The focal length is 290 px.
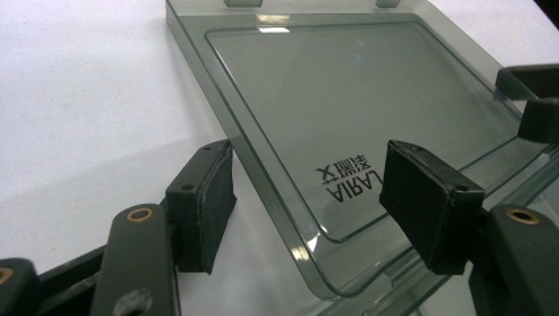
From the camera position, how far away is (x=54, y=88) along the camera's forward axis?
0.101 m

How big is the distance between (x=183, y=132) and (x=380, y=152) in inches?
3.63

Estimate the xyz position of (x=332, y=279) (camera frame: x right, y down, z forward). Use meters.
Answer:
(0.018, 0.041, 0.096)

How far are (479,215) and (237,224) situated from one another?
74 mm

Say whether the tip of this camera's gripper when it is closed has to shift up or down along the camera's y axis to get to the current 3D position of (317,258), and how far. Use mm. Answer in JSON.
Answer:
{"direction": "down", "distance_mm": 33}

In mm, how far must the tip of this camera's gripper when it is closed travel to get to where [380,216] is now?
39

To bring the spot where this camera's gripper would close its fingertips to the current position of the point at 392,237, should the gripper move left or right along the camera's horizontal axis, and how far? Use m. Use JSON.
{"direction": "right", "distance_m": 0.034}

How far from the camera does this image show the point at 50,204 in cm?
8.6

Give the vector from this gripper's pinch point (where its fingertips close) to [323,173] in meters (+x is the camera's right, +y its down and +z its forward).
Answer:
(0.008, 0.004, 0.006)

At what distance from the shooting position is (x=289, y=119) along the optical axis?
0.408ft

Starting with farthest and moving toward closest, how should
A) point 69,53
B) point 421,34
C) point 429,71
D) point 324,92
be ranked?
point 421,34 > point 429,71 > point 324,92 > point 69,53

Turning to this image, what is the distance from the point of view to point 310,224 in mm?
103

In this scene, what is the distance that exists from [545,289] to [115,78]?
0.134 metres

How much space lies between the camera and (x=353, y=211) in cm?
11.5

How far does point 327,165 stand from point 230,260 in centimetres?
5.4

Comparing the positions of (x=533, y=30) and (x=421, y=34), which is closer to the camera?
(x=421, y=34)

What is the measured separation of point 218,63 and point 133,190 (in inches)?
2.66

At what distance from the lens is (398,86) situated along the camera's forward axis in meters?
0.175

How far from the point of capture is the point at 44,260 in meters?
0.081

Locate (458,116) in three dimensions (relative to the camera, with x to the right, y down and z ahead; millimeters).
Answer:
(116, -27, 185)

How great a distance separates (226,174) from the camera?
0.288 ft

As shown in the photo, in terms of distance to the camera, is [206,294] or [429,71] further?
[429,71]

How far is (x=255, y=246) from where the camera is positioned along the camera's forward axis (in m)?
0.104

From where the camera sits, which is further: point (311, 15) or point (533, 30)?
point (533, 30)

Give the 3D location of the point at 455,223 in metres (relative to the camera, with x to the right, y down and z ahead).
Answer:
(0.039, 0.015, 0.064)

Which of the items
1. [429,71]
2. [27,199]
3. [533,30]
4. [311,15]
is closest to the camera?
[27,199]

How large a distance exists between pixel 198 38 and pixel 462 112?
170 mm
